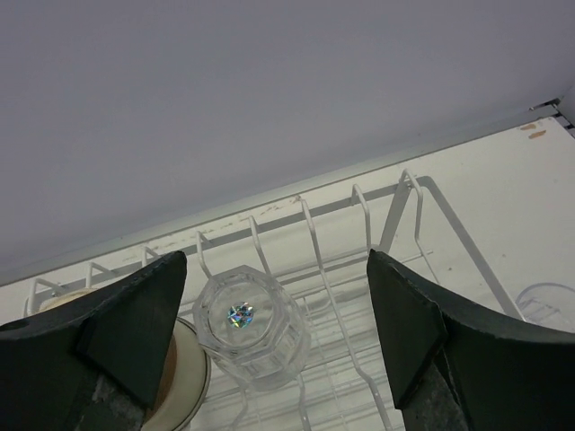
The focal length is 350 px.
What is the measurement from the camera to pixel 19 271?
554 mm

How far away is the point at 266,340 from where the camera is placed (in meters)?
0.171

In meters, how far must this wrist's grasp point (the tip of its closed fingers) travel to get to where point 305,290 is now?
0.336

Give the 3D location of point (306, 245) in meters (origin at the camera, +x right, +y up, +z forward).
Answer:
(0.020, -0.040, 0.514)

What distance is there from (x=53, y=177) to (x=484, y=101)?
0.628m

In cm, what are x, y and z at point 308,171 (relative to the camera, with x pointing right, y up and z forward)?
(2.5, 7.7, 56.9)

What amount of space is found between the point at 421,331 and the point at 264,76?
0.375 metres

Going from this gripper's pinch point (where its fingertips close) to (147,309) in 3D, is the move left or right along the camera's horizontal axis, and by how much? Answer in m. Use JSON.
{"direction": "left", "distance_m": 0.040}

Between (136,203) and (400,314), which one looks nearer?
(400,314)

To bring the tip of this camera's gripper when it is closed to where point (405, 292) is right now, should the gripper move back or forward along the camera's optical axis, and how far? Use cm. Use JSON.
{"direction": "back", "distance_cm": 5.0}

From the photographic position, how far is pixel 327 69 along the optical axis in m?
0.417

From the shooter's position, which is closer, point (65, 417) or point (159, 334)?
point (65, 417)

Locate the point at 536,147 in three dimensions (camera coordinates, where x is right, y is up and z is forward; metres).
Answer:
(0.382, 0.111, 0.543)

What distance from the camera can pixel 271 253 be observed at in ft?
1.683

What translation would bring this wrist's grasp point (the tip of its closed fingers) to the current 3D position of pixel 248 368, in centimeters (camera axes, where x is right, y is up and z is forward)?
(-1.5, -5.3, 3.1)

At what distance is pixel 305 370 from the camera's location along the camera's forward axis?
428 millimetres

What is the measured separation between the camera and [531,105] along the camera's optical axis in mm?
590

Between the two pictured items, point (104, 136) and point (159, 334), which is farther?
point (104, 136)

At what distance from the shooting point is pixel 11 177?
41.9cm

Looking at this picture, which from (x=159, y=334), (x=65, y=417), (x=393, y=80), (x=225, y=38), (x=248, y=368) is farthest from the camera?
(x=393, y=80)

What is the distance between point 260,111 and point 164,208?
22.6 cm

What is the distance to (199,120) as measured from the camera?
42.8 cm

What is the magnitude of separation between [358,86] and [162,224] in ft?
1.197

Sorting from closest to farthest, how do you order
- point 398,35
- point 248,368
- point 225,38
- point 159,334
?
point 159,334 < point 248,368 < point 225,38 < point 398,35

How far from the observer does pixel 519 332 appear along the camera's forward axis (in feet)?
0.209

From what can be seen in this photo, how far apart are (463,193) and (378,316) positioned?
45.0 centimetres

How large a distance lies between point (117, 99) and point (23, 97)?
0.278ft
